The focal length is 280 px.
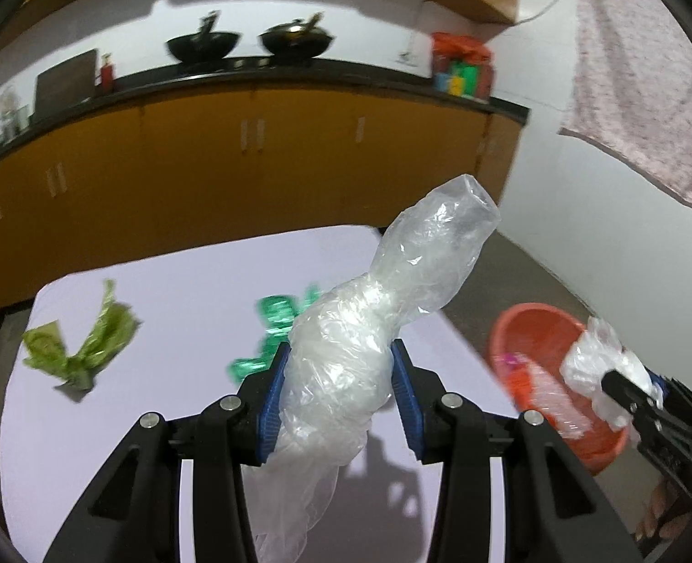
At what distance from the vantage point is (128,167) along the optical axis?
673 mm

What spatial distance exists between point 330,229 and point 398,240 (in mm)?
329

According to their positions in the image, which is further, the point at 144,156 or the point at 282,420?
the point at 144,156

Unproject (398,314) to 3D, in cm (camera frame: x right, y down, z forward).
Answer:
(2.1, 1.3, 11.1)

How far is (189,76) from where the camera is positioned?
0.61m

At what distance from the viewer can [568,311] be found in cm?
112.3

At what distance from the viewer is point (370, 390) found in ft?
0.31

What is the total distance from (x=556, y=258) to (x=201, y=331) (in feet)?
5.79

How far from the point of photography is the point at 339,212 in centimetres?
118.5

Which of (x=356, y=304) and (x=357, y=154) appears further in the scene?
(x=357, y=154)

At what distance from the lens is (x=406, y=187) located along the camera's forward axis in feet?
4.08

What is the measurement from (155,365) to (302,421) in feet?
0.73

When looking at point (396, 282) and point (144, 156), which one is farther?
point (144, 156)

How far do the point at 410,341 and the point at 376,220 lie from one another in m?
1.08

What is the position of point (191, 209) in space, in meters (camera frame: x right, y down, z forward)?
(-0.563, -0.262, 0.886)

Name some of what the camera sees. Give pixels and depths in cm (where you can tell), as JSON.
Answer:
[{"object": "olive bag", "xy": [83, 346]}, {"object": "long clear bag", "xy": [389, 300]}, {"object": "lilac table", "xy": [157, 361], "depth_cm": 22.6}, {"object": "green bag", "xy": [279, 318], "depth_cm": 24.3}]

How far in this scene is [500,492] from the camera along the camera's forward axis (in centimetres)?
16.1

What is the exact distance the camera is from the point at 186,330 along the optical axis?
0.857 feet
